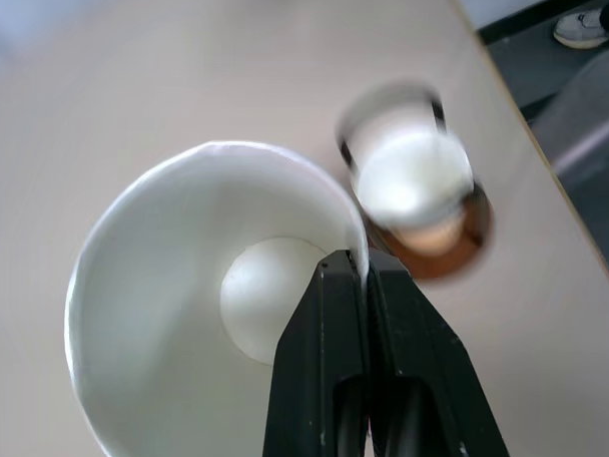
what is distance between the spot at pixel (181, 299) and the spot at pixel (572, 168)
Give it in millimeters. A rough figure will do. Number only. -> 452
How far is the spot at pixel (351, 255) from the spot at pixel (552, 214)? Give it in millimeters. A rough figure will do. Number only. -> 281
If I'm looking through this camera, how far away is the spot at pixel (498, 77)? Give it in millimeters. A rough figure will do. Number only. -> 349
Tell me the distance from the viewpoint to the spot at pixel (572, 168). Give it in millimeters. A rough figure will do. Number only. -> 424
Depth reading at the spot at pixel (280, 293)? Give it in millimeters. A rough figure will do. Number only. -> 144
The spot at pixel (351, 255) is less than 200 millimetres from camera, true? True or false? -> True.
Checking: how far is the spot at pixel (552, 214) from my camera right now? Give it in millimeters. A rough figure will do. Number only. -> 300
